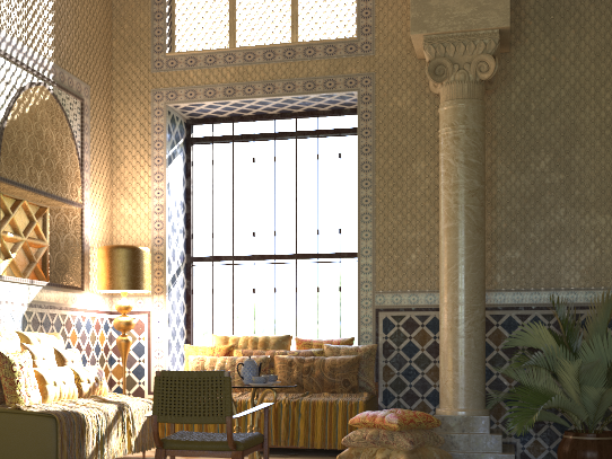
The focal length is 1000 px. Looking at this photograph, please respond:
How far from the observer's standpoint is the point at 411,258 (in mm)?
13920

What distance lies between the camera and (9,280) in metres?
11.6

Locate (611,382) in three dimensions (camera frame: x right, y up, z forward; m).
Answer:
(3.61, -1.83, 12.04)

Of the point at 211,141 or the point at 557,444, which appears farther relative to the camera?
the point at 211,141

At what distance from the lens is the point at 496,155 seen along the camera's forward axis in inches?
546

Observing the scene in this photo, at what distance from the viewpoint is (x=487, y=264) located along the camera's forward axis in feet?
45.0

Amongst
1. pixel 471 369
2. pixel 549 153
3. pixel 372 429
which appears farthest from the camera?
pixel 549 153

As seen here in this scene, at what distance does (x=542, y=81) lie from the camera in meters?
13.9

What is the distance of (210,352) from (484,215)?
162 inches

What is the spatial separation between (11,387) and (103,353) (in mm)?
4224

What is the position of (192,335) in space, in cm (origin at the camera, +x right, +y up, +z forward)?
(-176, -165, 1543)

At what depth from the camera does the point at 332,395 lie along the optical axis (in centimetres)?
1295

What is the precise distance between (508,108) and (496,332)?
2993 millimetres

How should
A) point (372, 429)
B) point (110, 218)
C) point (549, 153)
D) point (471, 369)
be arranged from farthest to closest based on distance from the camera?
point (110, 218) > point (549, 153) > point (471, 369) > point (372, 429)

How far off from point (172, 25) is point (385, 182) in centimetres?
407

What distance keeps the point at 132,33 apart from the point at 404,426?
7390 mm

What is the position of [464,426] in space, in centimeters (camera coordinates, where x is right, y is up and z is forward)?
(199, -248, 1254)

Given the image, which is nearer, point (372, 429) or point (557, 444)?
point (372, 429)

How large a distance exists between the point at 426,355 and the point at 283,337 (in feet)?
6.46

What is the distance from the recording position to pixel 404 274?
13.9 metres

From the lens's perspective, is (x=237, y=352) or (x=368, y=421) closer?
(x=368, y=421)

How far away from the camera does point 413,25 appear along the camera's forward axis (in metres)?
13.2

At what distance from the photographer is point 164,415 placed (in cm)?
769
